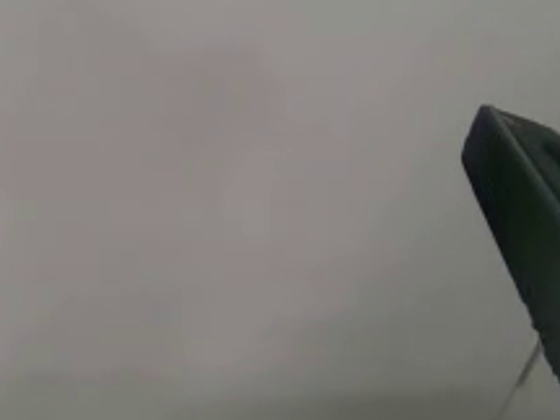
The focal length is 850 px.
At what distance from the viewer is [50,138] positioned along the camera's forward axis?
34.1 centimetres

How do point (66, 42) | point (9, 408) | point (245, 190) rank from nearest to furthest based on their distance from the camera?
point (66, 42), point (245, 190), point (9, 408)

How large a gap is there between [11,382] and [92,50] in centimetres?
22.7

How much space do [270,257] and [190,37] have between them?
0.135 m

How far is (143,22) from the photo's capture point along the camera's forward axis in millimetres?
311

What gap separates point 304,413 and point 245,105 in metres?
0.242

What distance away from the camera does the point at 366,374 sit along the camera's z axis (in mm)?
505

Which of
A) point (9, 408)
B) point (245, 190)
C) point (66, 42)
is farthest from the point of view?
point (9, 408)

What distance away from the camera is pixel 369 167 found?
0.387m

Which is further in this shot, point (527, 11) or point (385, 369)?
point (385, 369)

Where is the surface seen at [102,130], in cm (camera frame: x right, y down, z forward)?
(-7.4, -3.3, 34.3)

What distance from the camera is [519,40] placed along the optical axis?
0.354m

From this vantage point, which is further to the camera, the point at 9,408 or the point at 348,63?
the point at 9,408

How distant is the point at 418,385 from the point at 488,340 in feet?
0.165

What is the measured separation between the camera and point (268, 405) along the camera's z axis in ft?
1.691

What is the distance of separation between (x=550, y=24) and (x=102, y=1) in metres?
0.172

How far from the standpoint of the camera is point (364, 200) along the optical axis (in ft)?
1.318

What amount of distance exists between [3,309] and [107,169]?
10.9cm

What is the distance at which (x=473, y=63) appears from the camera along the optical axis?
0.356 meters

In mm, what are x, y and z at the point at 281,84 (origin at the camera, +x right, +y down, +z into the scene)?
(-1, -50, 345)

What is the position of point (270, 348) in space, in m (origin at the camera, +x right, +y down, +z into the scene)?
(-0.008, 0.075, 0.474)

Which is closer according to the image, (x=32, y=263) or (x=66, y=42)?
(x=66, y=42)

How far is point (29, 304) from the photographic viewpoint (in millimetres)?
414
